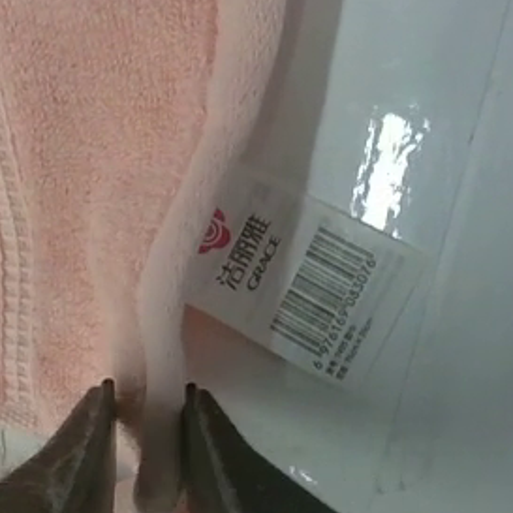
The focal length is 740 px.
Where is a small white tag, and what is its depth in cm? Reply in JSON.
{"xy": [301, 277], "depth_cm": 14.2}
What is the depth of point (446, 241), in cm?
12.5
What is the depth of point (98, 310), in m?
0.155
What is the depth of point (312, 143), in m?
0.136
